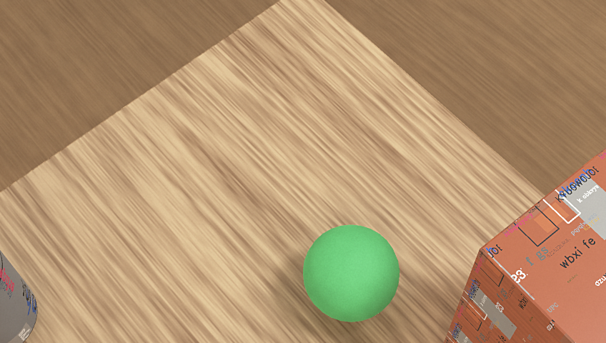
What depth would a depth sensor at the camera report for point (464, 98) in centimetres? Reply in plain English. The distance between the lens and point (464, 98) is 138 centimeters.
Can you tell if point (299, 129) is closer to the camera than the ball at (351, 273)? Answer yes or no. No
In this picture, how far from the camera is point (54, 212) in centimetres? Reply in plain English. The distance between the camera and point (54, 212) comes out to 58 centimeters.
